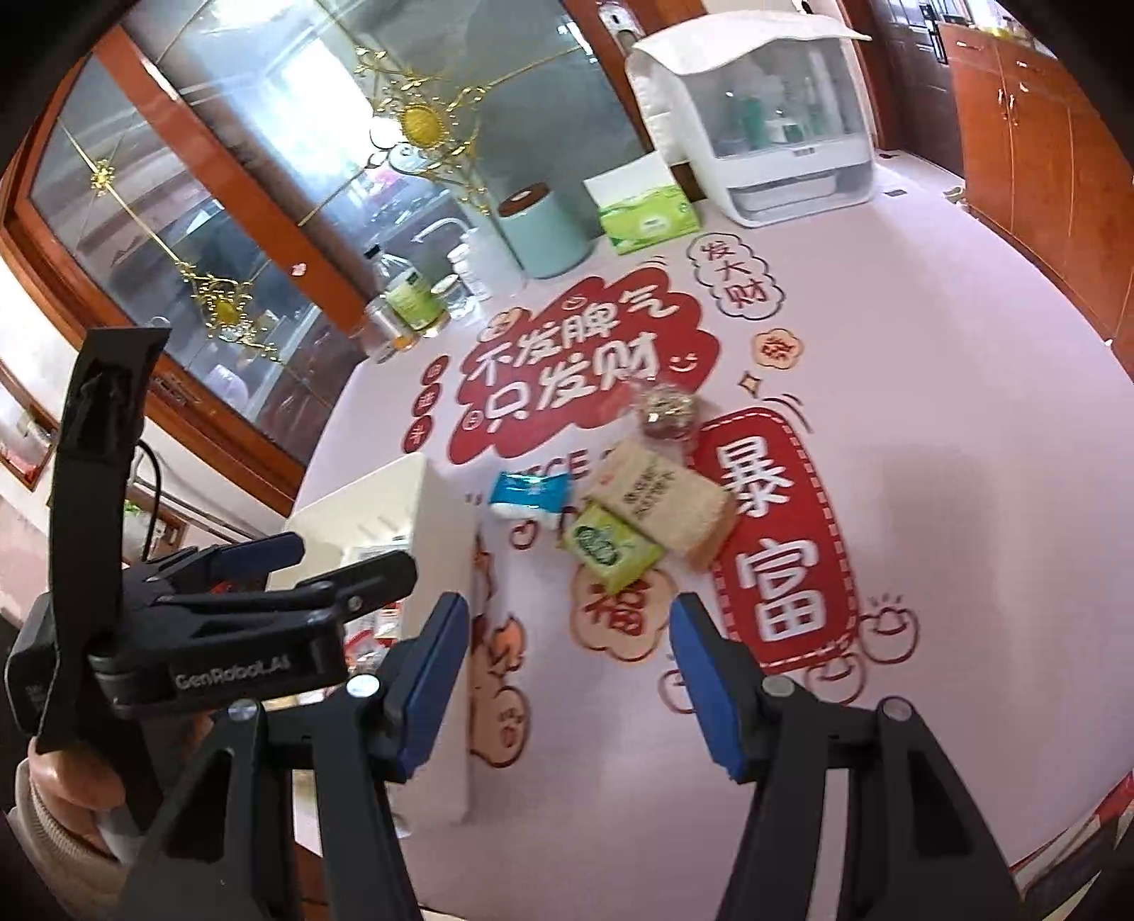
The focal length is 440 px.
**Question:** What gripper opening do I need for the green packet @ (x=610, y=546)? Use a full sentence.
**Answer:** Width-wise, the green packet @ (x=610, y=546) comes in at 44 millimetres.

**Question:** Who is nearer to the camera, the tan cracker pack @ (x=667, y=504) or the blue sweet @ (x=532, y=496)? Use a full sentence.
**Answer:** Of the two, the tan cracker pack @ (x=667, y=504) and the blue sweet @ (x=532, y=496), the one nearest the camera is the tan cracker pack.

